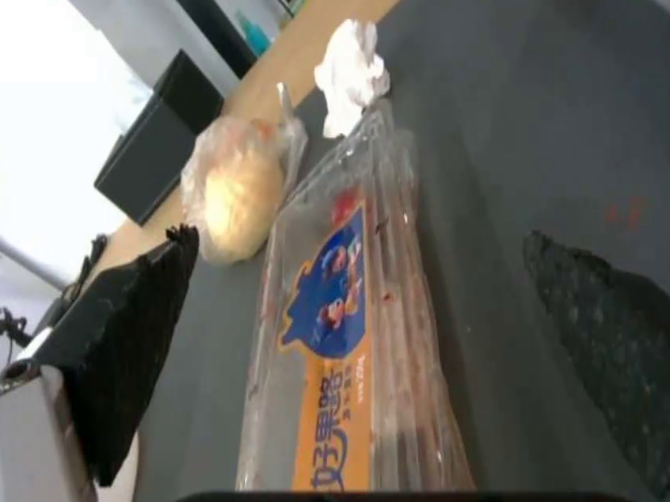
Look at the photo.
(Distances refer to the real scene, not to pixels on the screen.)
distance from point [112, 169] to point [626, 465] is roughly 27.0 inches
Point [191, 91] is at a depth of 24.6 inches.
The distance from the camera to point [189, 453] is 10.9 inches.
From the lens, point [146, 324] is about 3.6 inches away.
